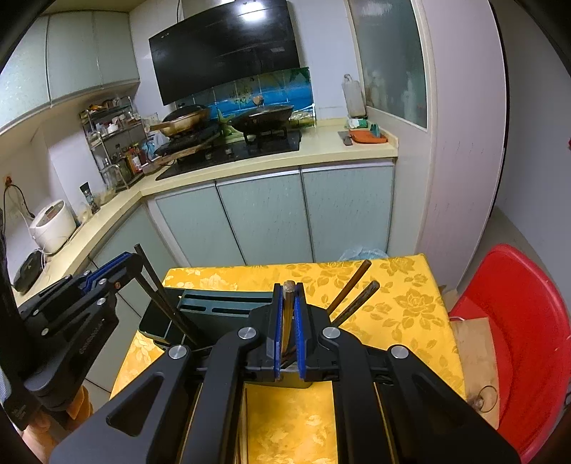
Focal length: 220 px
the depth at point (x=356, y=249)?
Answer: About 1050 millimetres.
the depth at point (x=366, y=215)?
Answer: About 923 millimetres.
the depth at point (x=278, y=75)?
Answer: About 1018 millimetres.
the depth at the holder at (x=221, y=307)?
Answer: About 236 millimetres.
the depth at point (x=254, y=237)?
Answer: About 1053 millimetres.
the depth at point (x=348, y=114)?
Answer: About 1070 millimetres.
